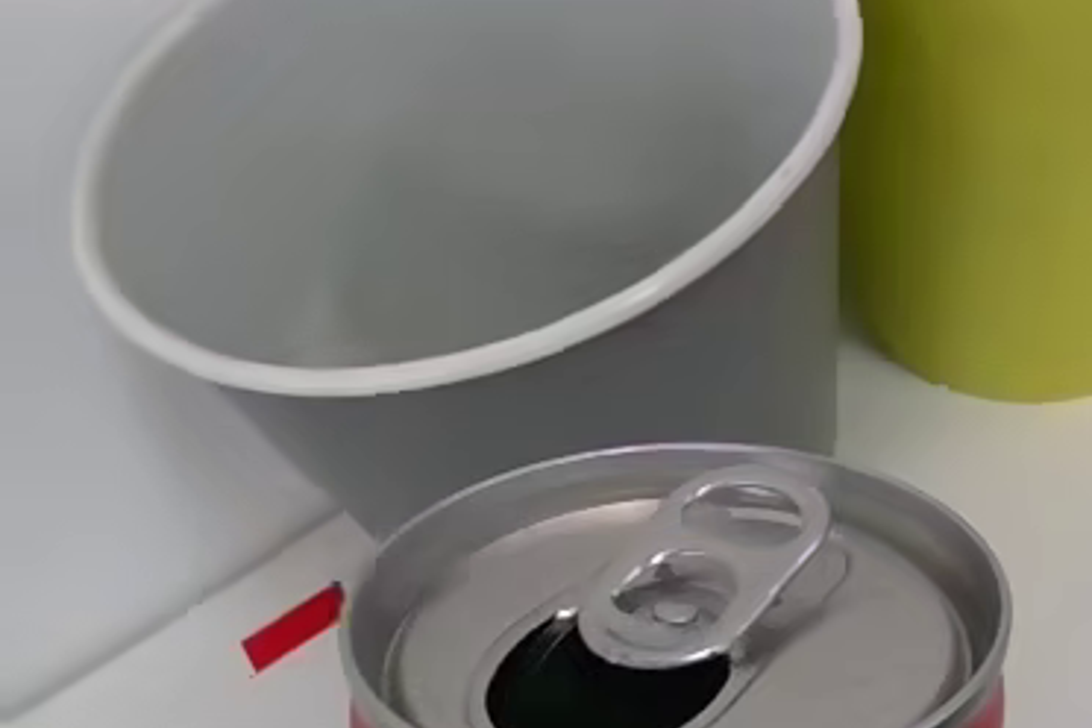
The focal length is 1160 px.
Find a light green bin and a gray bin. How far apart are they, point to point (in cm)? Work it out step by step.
Light green bin: pixel (1072, 1), depth ≈ 30.2 cm
Gray bin: pixel (488, 189), depth ≈ 41.2 cm
Difference across the image ≈ 17.6 cm
Depth difference = 41.2 − 30.2 = 11.0 cm
Distance = √(difference across the image² + depth difference²) = √(17.6² + 11.0²) = 20.8 cm
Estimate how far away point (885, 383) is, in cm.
50.3
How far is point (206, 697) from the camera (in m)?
0.467
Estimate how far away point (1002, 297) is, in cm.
42.4
